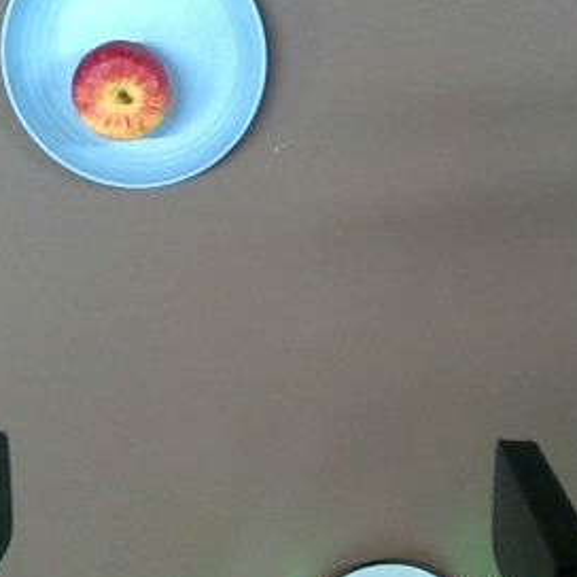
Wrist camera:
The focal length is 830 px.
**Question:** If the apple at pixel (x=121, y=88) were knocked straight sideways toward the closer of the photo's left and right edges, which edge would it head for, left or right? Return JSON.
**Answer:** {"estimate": "left"}

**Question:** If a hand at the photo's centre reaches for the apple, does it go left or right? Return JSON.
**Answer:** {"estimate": "left"}

